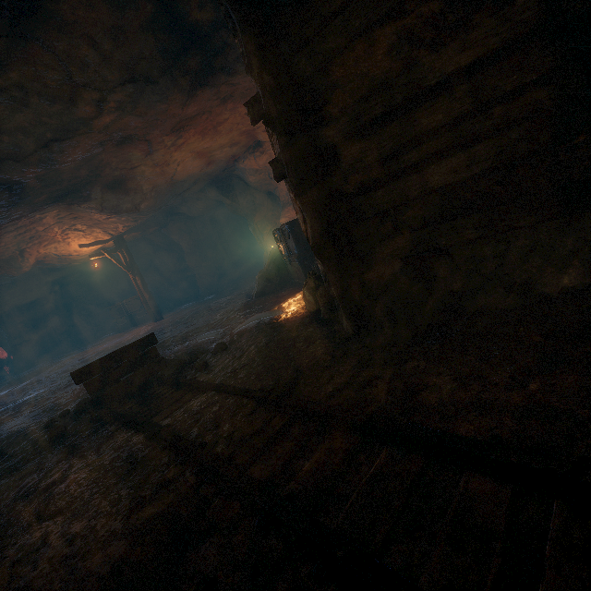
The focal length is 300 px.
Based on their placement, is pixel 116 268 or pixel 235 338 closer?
pixel 235 338

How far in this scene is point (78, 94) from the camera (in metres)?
4.96

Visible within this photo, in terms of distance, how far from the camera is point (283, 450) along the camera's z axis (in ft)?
6.80

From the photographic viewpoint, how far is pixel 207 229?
62.5 feet

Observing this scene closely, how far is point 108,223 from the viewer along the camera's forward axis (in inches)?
497

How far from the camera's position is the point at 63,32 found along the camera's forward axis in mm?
3889

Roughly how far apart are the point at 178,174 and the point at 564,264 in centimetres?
1097

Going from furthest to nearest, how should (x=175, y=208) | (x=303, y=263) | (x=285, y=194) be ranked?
(x=175, y=208)
(x=285, y=194)
(x=303, y=263)

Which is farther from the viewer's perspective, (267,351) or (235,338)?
(235,338)

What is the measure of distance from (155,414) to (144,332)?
34.9 feet

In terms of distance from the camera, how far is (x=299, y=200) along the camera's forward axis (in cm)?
316

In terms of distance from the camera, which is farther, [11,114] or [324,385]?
[11,114]

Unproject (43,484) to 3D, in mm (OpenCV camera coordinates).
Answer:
(-2447, 1836, 2873)

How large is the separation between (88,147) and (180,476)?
721 centimetres

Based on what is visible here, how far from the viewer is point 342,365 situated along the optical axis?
3027 millimetres

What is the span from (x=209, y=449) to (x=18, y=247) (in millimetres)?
14593

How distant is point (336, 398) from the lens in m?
2.55

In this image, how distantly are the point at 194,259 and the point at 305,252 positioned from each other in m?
12.7

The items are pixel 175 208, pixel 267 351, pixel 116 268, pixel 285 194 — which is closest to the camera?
pixel 267 351

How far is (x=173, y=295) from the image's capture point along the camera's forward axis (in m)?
21.5

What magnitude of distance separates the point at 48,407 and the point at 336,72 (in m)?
7.73

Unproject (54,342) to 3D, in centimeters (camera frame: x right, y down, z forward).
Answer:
(-1539, 298, 1891)

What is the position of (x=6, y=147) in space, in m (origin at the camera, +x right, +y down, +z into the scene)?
(-5.34, -2.73, 5.45)
